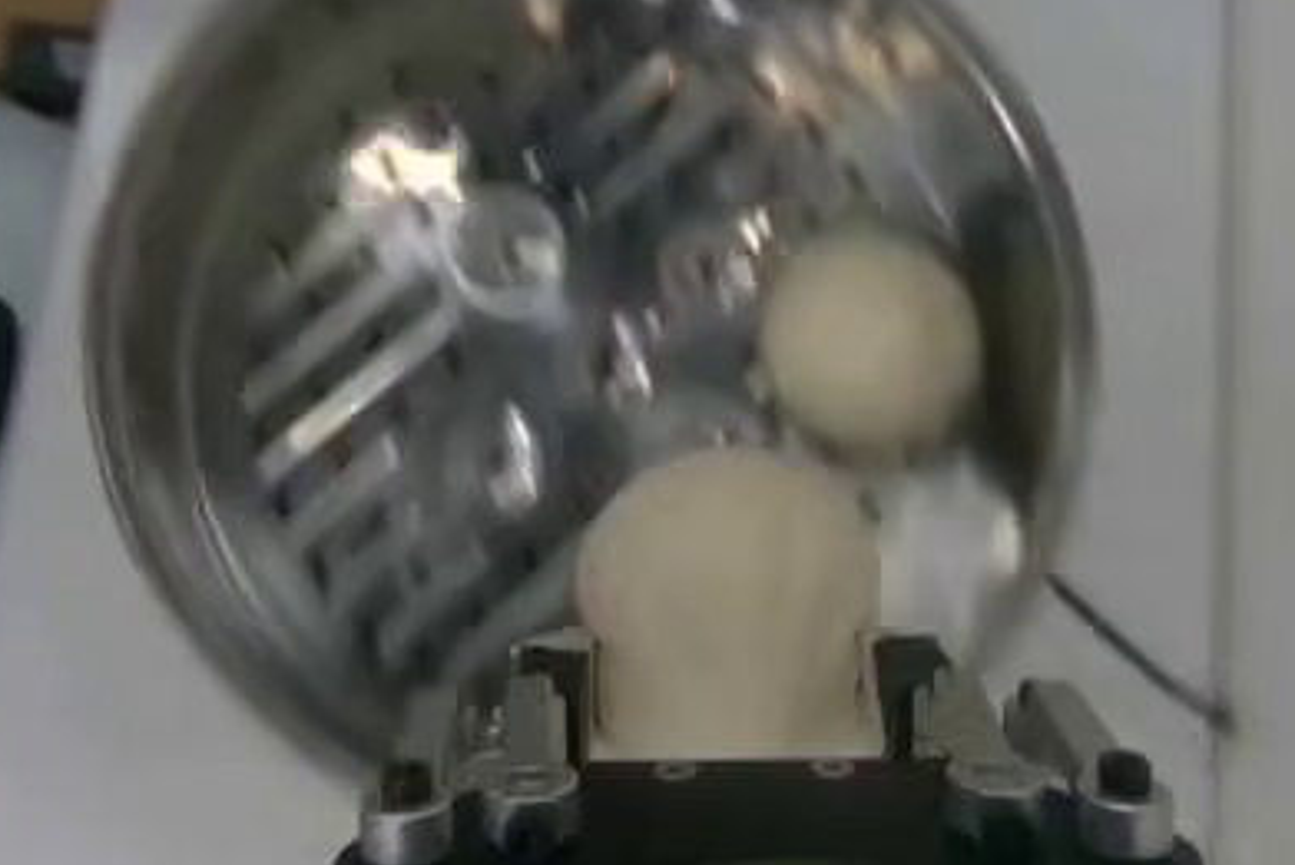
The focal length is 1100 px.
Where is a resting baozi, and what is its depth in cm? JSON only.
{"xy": [866, 343], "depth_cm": 35.0}
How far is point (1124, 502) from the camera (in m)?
0.55
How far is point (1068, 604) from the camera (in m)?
0.54
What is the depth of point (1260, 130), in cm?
59.0
